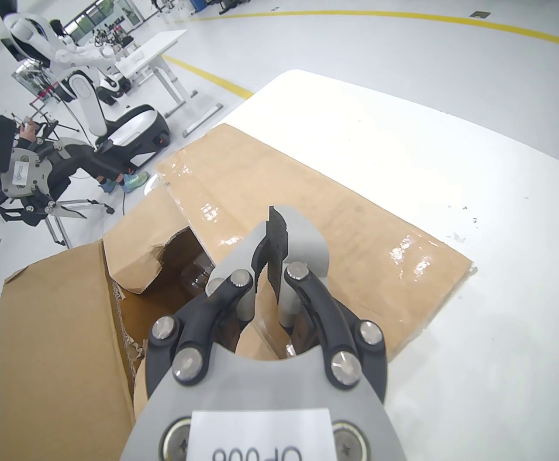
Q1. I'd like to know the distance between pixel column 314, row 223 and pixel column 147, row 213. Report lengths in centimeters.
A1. It comes to 21 centimeters.

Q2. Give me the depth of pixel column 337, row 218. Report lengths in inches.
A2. Roughly 6 inches.

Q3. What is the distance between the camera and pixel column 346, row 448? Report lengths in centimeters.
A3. Somewhere near 5 centimeters.

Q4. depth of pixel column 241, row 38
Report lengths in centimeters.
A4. The depth is 276 centimeters.

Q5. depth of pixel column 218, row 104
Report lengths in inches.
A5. That's 79 inches.

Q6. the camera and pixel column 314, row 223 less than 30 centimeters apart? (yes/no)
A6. Yes.

